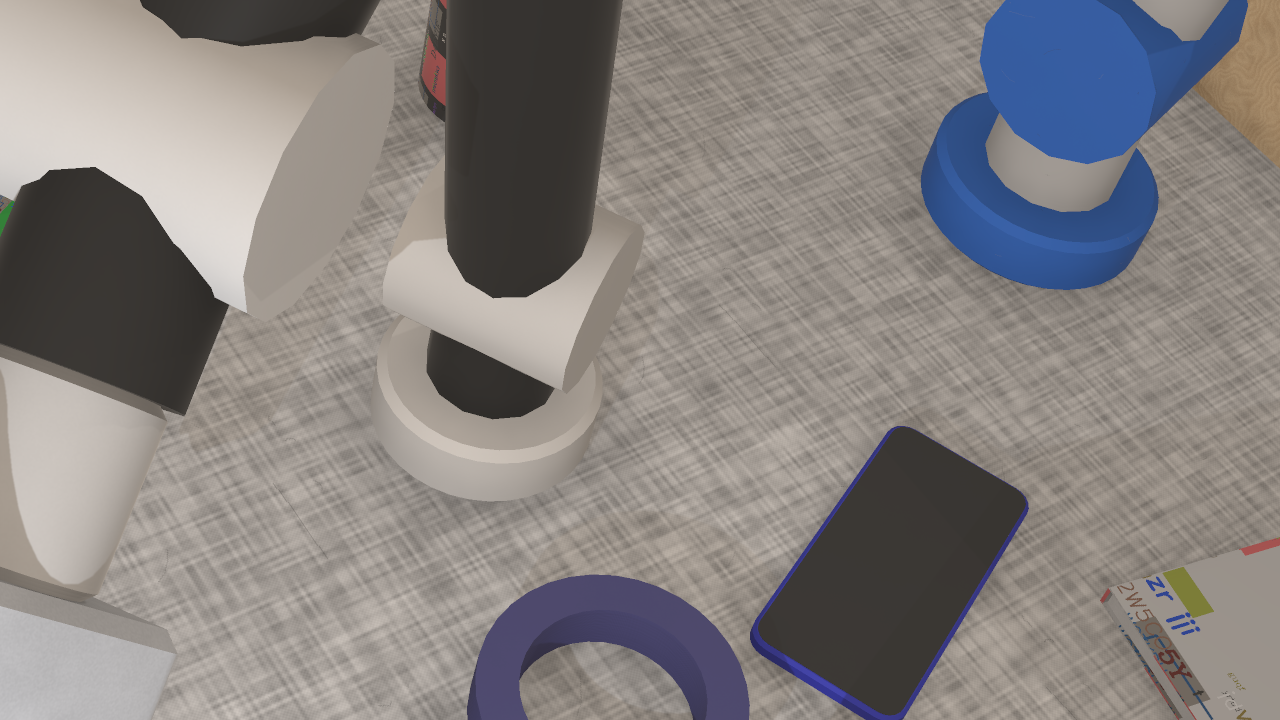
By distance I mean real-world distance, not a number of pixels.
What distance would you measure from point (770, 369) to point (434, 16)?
23.9 cm

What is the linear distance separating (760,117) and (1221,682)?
0.39 metres

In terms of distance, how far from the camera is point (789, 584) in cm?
87.5

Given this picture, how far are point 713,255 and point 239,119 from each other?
1.800 feet

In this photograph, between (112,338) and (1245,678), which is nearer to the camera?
(112,338)

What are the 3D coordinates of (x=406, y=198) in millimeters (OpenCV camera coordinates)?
(-114, -79, 991)

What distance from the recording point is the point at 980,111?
3.505ft

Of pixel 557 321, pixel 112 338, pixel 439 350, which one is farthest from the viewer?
pixel 439 350

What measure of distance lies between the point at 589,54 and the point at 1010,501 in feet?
1.19

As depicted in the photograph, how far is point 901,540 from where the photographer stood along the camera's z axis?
90.3 cm

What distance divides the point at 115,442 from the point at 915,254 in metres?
0.62

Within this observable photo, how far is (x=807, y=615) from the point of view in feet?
2.84

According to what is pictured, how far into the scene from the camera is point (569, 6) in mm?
638

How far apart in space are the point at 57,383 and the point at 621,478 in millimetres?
446

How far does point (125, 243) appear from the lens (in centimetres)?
48.2

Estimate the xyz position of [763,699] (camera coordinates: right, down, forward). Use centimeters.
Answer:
(5.1, 14.1, 84.4)

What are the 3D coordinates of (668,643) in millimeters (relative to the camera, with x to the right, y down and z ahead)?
(12, 116, 832)

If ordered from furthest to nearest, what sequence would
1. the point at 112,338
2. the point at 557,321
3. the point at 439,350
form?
the point at 439,350 > the point at 557,321 > the point at 112,338

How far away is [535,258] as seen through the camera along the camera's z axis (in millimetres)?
775

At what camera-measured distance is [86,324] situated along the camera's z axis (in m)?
0.48

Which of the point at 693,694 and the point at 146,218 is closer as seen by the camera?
the point at 146,218

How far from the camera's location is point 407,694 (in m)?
0.81
